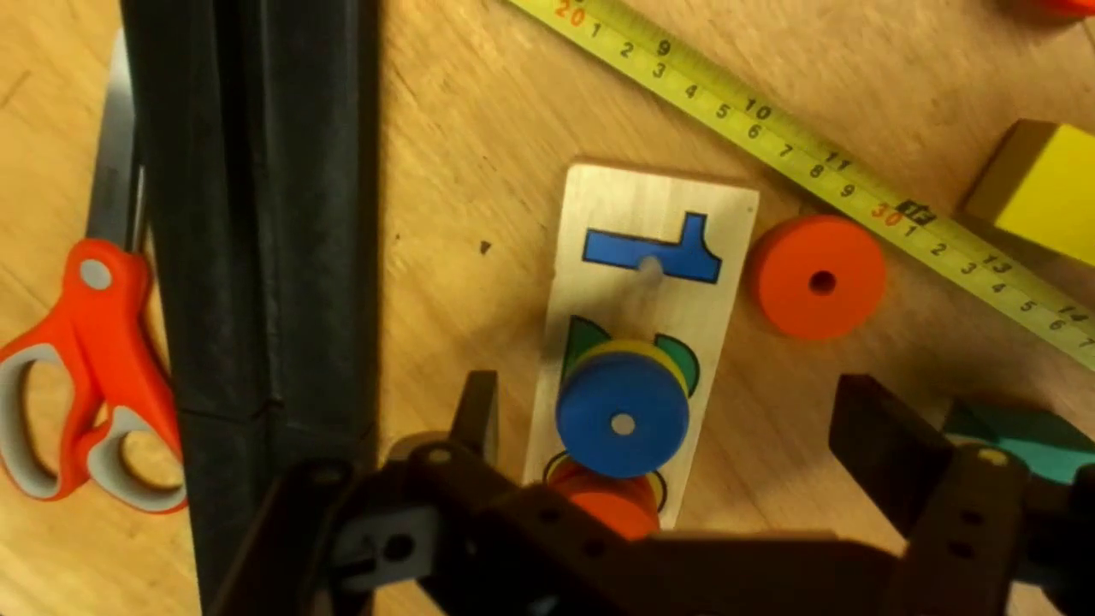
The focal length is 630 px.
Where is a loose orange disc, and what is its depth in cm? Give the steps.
Position in the image: (790, 282)
Endpoints: (806, 215), (828, 338)
Span in pixels = sqrt((828 - 806)**2 + (338 - 215)**2) = 125 px
True span ~ 3.7 cm
Distance = focal length * true span / span in pixels = 630 * 3.7 / 125 = 18.6 cm
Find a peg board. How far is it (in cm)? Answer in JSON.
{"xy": [654, 192], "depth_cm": 17.3}
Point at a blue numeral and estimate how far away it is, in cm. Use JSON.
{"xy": [620, 249], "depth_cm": 17.9}
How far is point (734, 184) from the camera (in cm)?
17.4
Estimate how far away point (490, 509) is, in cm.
9.3
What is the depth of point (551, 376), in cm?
19.6
